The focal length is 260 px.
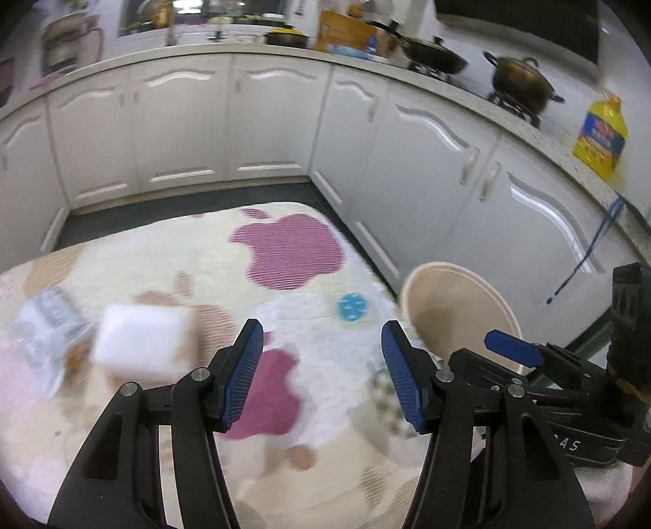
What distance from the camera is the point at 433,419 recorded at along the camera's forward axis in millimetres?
62

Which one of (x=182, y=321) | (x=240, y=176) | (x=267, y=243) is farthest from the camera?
(x=240, y=176)

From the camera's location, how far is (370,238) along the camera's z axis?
1006 mm

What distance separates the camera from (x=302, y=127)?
116.8 cm

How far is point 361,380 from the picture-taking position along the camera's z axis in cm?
20.1

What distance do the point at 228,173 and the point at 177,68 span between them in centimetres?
61.1

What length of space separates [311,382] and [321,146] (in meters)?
1.233

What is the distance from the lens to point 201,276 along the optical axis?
0.792 ft

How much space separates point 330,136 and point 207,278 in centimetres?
109.2

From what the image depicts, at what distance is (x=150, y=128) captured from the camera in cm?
81.9

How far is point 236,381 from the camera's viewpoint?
3.11 inches

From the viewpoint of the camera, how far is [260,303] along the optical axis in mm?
235

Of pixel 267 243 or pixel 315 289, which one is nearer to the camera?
pixel 315 289

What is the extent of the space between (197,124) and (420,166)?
0.947 meters

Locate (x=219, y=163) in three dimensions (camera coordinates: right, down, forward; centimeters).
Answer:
(-52.1, -50.1, 112.9)

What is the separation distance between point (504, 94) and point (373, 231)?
2.370 feet

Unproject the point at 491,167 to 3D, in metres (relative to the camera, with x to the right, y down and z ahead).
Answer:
(0.398, -0.232, 0.492)

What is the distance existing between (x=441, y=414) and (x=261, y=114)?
4.161 feet

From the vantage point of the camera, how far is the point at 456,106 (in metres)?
0.522

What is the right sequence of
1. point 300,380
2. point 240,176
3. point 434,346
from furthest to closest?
point 240,176
point 434,346
point 300,380

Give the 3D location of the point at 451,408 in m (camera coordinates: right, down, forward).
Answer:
(0.037, 0.042, 0.061)

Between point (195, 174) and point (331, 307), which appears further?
point (195, 174)

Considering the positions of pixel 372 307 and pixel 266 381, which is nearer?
pixel 266 381
